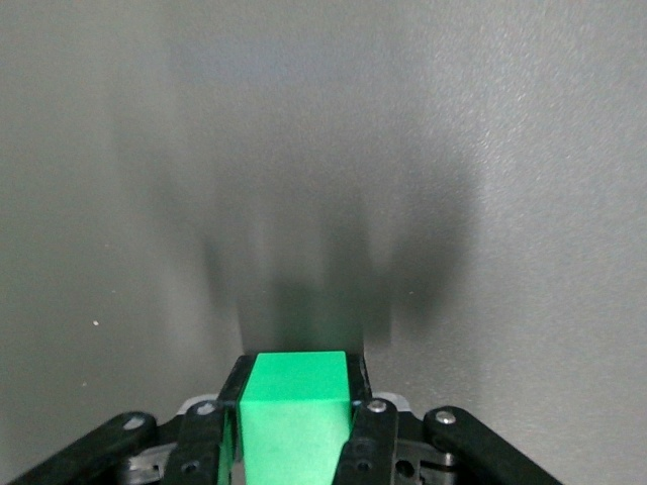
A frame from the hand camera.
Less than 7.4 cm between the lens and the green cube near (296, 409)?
No.

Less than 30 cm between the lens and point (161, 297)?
Yes.

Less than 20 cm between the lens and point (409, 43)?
Yes.

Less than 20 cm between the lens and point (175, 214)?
Yes.

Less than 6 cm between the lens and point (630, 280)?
No.

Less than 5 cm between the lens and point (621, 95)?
No.

